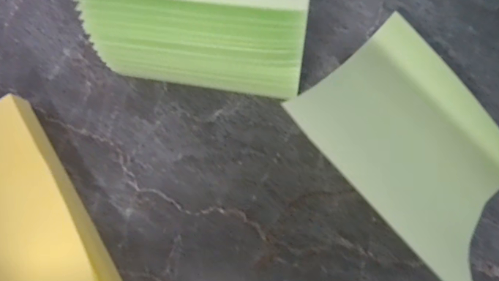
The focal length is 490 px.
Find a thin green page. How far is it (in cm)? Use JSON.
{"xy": [394, 120], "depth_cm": 13.3}
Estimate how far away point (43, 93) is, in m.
0.143
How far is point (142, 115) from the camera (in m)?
0.141
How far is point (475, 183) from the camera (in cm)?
13.2
